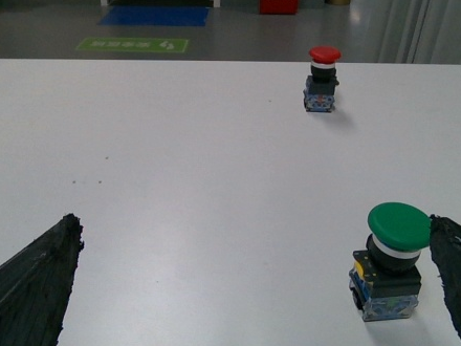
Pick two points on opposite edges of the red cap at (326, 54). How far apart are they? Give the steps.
True size ≈ 3.5 cm
Opposite edges: (310, 54), (341, 54)
Size in pixels = 341 - 310 = 31 px
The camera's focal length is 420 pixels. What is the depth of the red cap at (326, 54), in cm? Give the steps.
Distance from the camera = focal length * true size / size in pixels = 420 * 3.5 / 31 = 47.4 cm
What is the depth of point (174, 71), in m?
0.63
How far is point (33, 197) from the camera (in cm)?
37.9
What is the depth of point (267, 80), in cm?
60.0
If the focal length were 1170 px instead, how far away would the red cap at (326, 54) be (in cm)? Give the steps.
Distance from the camera = focal length * true size / size in pixels = 1170 * 3.5 / 31 = 132.1 cm
